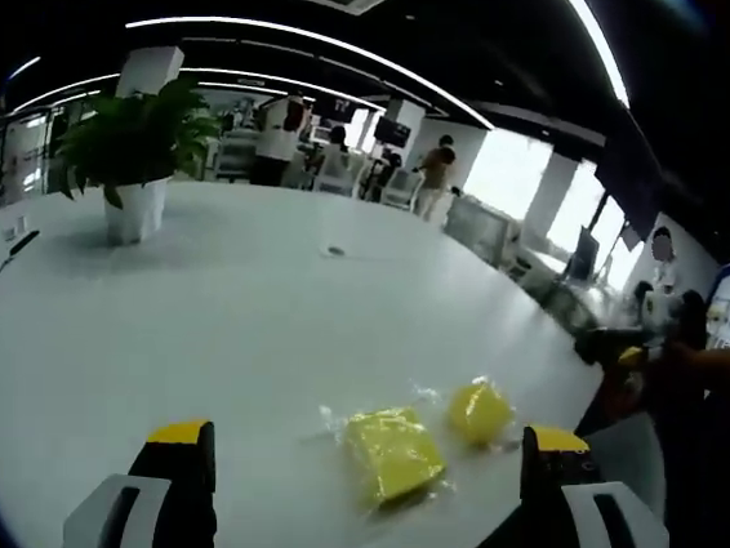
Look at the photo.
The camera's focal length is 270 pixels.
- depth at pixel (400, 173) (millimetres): 3130
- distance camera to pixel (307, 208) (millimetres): 878
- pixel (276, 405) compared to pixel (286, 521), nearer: pixel (286, 521)
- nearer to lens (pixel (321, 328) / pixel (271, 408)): pixel (271, 408)
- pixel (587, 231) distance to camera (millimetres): 798
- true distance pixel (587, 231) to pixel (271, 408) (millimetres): 1159
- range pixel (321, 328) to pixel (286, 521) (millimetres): 265
